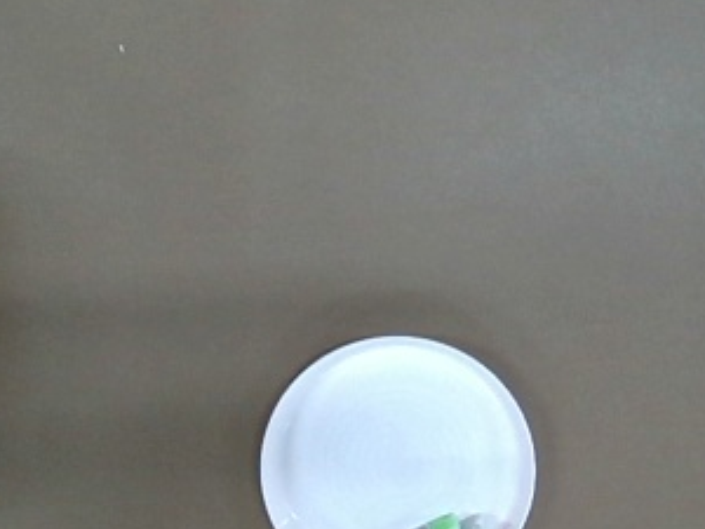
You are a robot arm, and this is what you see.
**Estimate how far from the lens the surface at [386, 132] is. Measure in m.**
approx. 0.603 m

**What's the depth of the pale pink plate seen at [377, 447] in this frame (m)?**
approx. 0.620 m

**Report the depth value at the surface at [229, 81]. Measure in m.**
approx. 0.610 m

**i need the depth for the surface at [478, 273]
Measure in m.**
approx. 0.605 m

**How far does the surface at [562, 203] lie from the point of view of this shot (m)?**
approx. 0.596 m

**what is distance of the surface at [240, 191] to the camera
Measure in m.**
approx. 0.616 m

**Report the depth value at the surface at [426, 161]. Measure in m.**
approx. 0.603 m

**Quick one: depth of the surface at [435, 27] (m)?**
approx. 0.595 m

